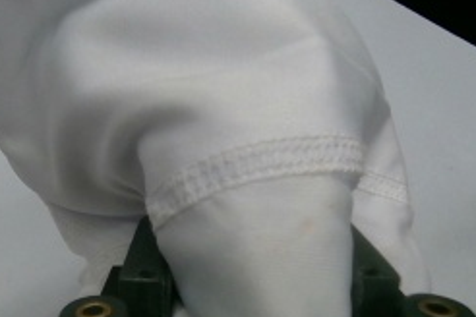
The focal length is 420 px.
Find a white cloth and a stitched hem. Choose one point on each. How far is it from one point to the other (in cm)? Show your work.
White cloth: at (184, 107), depth: about 7.3 cm
Stitched hem: at (306, 155), depth: about 7.1 cm
Difference across the image: about 2.3 cm
Depth difference = 7.3 - 7.1 = 0.2 cm
Total distance = sqrt(difference across the image^2 + depth difference^2) = sqrt(2.3^2 + 0.2^2) = 2.3 cm
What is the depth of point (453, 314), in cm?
7.3
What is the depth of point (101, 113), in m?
0.078
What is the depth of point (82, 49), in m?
0.077
